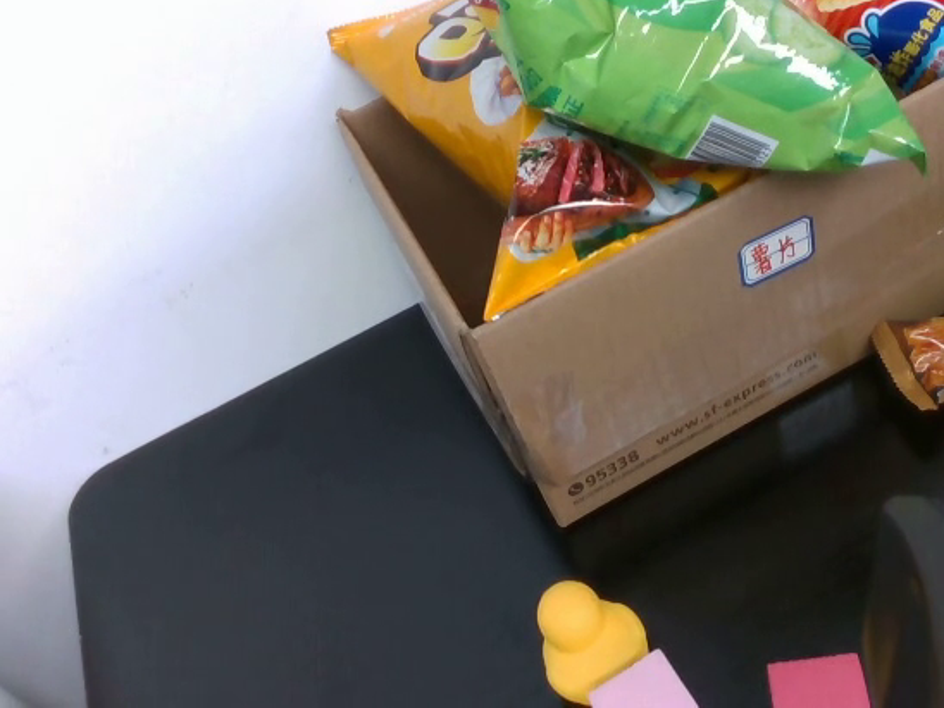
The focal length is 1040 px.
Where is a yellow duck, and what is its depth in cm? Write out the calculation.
Location: (595, 638)
Edges: (544, 595), (613, 674)
Size in the image = sqrt((613 - 544)^2 + (674 - 595)^2) = 105 px
Physical size: about 4.4 cm
Depth = focal length * physical size / size in the image = 1040 * 4.4 / 105 = 43.6 cm
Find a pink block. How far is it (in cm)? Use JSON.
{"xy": [829, 681], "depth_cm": 41.1}
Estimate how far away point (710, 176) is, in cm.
45.5
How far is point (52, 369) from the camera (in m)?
0.600
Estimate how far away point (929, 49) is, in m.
0.454
